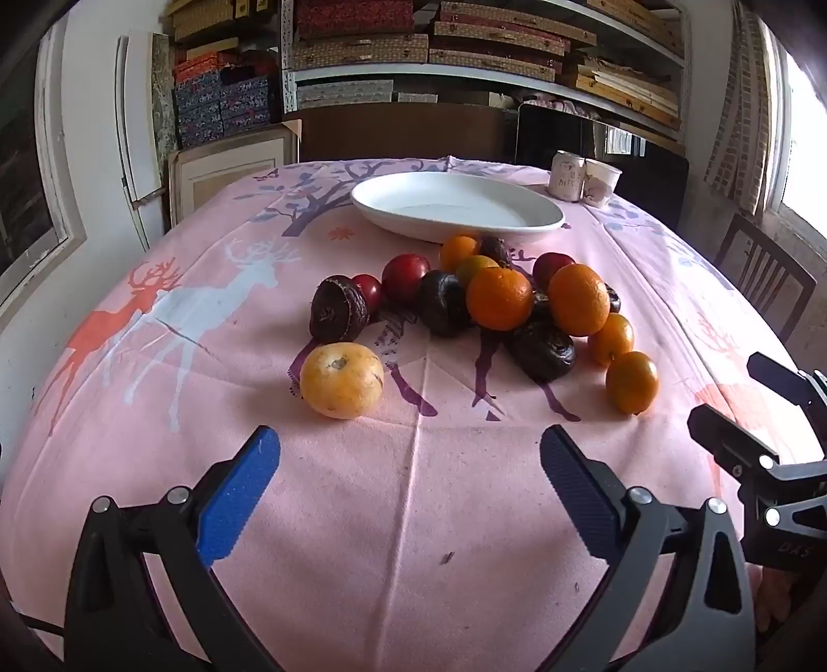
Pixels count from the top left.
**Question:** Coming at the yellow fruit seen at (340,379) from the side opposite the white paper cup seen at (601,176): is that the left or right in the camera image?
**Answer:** left

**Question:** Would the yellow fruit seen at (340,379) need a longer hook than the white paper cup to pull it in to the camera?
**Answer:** no

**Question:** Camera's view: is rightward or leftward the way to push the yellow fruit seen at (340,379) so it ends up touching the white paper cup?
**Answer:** rightward

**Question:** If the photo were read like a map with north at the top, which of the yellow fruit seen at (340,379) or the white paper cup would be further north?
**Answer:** the white paper cup

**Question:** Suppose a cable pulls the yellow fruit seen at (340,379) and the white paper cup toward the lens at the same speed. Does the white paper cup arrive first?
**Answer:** no

